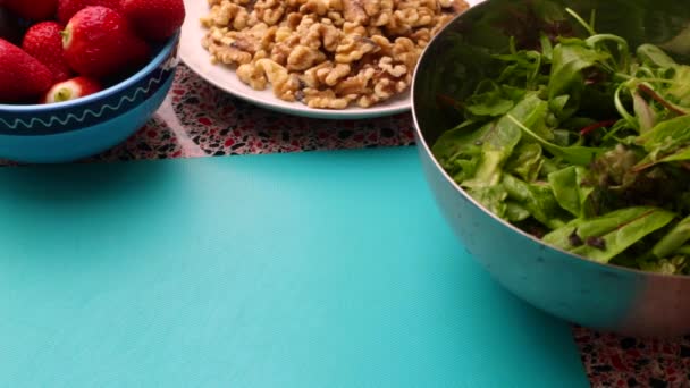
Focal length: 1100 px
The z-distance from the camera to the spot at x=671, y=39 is 50.7 centimeters.
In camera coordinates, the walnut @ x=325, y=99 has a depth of 54.1 centimeters.
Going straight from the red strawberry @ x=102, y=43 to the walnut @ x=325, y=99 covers 11.0 centimeters.
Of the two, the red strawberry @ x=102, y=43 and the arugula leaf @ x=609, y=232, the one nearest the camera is the arugula leaf.
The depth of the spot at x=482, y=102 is 48.4 centimeters.
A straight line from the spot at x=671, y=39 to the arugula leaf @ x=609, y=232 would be 13.7 centimeters long.
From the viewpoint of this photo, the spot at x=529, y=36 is 51.4 centimeters away.
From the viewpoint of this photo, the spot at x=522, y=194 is 43.6 centimeters away.
